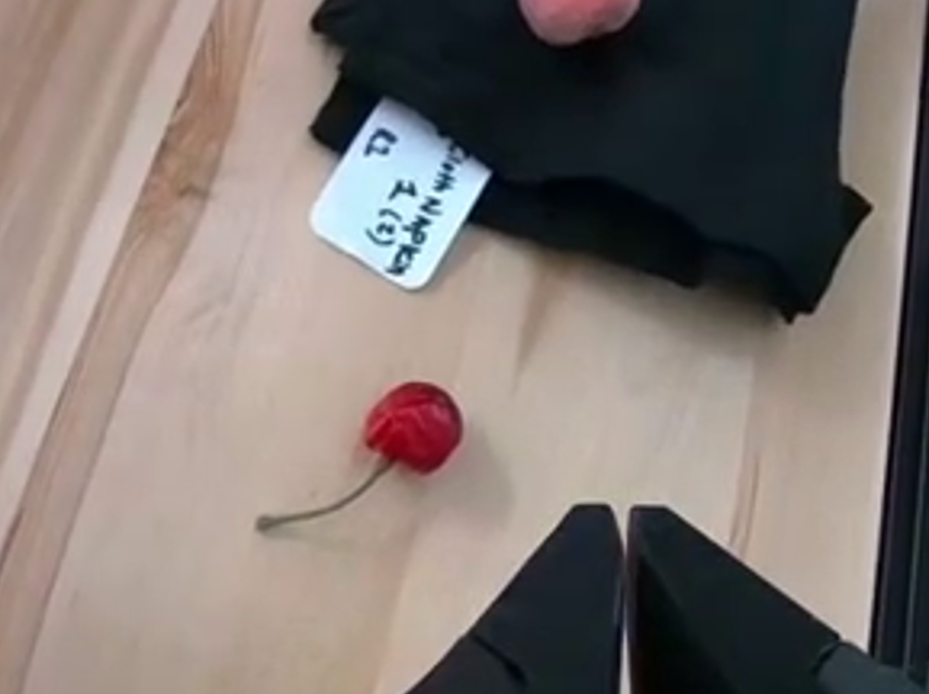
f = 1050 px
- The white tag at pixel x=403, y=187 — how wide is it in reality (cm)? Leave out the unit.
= 3.6
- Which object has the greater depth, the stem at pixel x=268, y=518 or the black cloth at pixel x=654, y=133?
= black cloth
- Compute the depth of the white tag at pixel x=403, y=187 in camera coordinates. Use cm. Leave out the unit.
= 28.0
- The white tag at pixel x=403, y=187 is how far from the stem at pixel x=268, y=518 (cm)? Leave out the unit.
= 9.4
